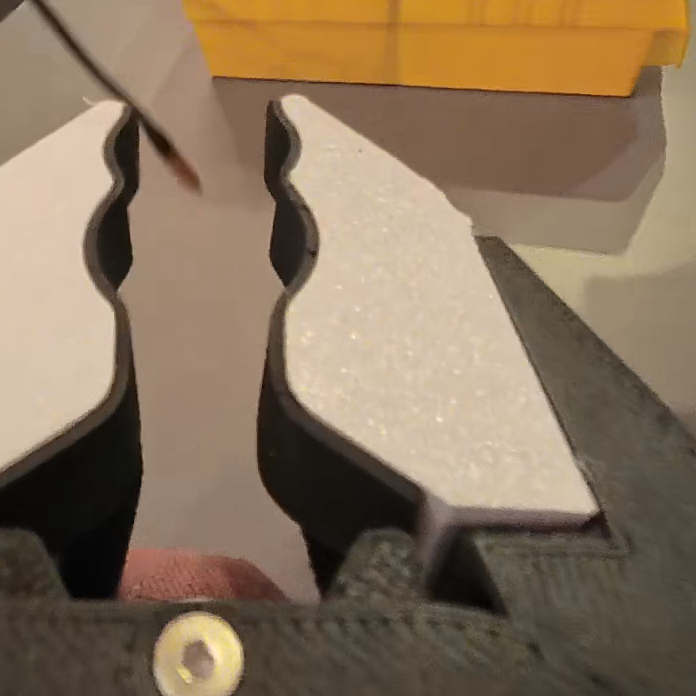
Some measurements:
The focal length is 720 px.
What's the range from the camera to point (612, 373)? About 0.08 m from the camera.
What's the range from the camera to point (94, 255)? About 0.09 m from the camera.
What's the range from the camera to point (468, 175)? About 0.41 m from the camera.
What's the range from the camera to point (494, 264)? About 0.09 m from the camera.
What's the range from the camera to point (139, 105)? About 0.46 m from the camera.
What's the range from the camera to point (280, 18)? About 0.41 m from the camera.
